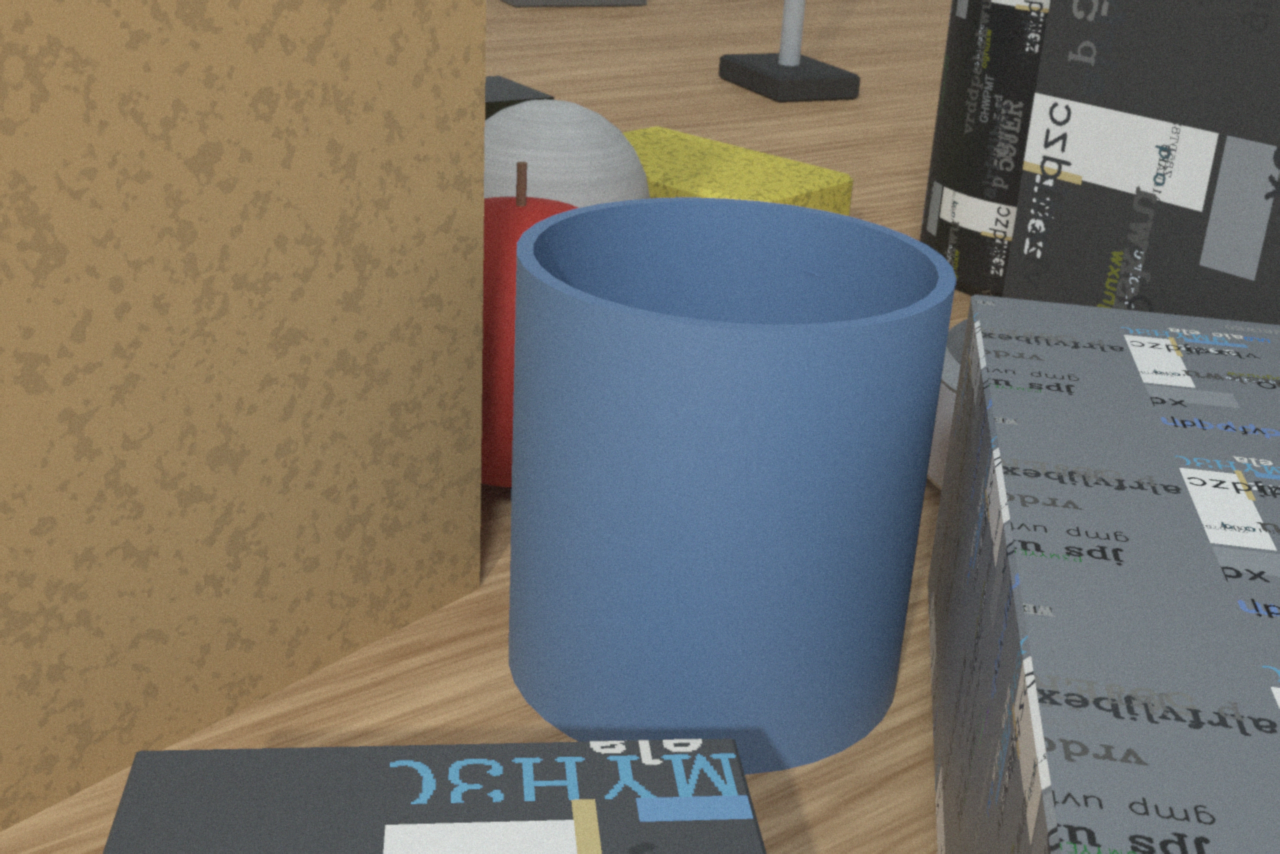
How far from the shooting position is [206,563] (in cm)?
25.8

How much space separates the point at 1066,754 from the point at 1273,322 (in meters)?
0.277

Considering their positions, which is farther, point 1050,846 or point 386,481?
point 386,481

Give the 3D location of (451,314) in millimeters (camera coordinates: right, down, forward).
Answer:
(-37, -22, 288)

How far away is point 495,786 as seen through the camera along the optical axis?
0.704ft

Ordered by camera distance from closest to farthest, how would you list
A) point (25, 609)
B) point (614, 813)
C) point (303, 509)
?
point (614, 813) < point (25, 609) < point (303, 509)

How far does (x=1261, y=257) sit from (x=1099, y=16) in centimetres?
8.2

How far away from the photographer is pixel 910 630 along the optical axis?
0.314 meters

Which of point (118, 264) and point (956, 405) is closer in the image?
point (118, 264)

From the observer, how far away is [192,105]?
0.750ft

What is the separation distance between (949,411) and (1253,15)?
0.134m

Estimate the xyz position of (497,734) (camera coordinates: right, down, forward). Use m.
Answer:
(-0.026, 0.057, 0.272)

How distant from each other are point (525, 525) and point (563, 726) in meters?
0.038

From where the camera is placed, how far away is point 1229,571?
19.9 centimetres

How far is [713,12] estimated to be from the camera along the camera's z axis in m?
1.141

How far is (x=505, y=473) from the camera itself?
0.344 m

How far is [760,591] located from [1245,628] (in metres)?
0.085

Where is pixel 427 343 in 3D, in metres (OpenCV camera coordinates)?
(-0.041, -0.016, 0.285)

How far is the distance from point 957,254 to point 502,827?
35.9 centimetres

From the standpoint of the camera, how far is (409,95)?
26.3 cm

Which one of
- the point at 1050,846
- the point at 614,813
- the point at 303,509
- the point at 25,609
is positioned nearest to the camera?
the point at 1050,846

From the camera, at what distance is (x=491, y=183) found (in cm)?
45.5

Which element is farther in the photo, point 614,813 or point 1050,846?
point 614,813
